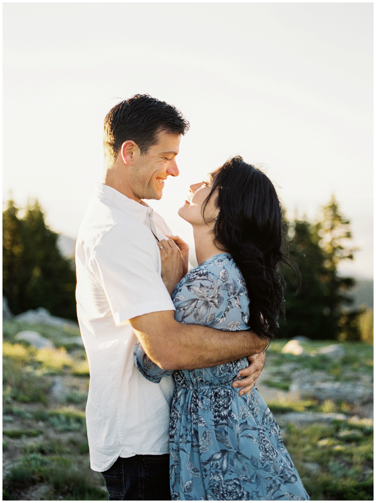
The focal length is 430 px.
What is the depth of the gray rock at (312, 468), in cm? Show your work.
Endpoints: (303, 466), (320, 466)
True span ≈ 20.4 cm
Apparent span = 320 - 303 = 17 px
Depth = focal length * true span / apparent span = 430 * 20.4 / 17 = 516.0 cm
